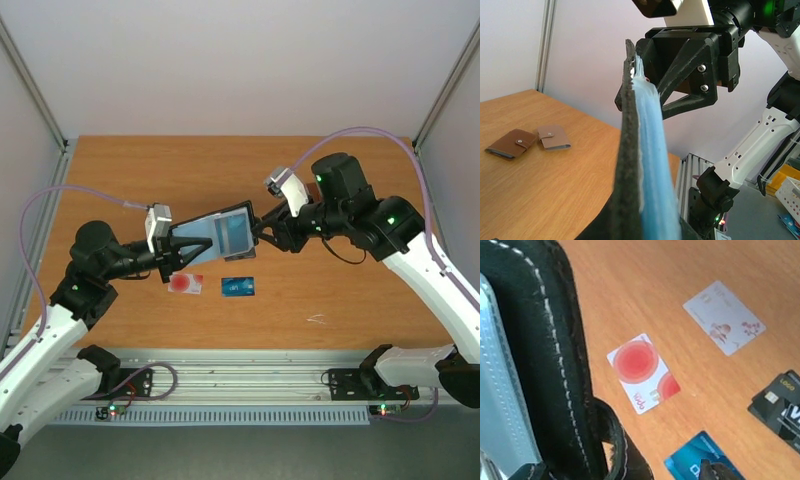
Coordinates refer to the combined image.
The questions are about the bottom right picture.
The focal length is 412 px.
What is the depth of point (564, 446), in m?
0.096
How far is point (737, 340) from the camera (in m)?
0.451
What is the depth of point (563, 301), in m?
0.072
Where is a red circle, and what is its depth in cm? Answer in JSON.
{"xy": [643, 375], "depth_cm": 46.4}
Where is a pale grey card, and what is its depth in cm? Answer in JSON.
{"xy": [723, 318], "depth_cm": 46.7}
